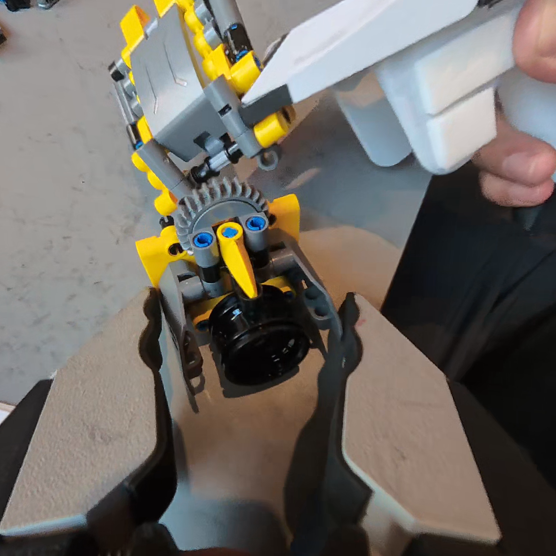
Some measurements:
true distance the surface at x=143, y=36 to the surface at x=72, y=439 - 12.4 cm
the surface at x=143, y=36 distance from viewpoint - 13.1 cm
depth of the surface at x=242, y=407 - 13.7 cm
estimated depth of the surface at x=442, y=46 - 12.0 cm
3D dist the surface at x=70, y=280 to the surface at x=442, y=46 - 14.9 cm
